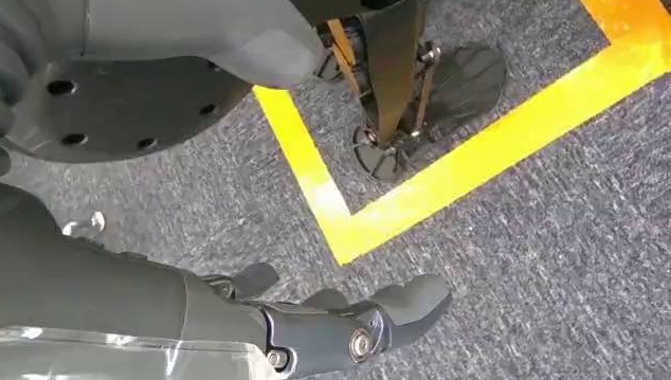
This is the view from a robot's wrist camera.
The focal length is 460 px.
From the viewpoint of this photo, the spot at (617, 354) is 52.6 centimetres away.
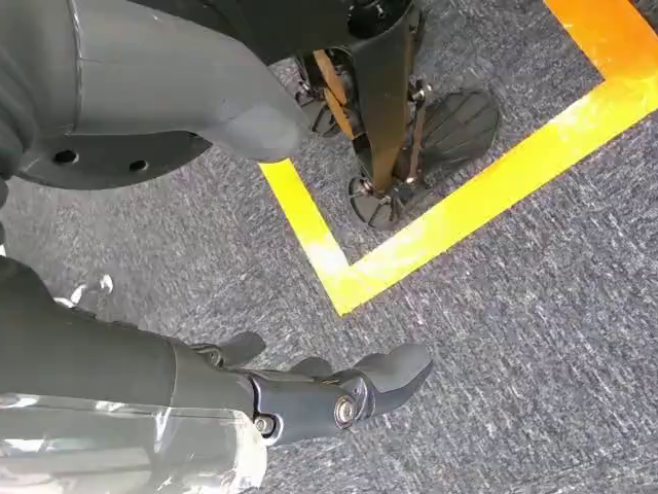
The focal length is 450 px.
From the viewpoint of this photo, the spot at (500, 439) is 57.9 centimetres away.
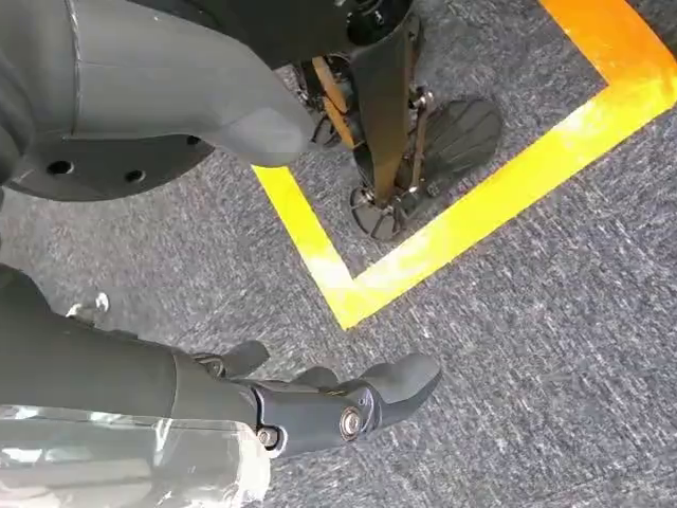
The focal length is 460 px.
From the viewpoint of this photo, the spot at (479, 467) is 60.1 centimetres away.
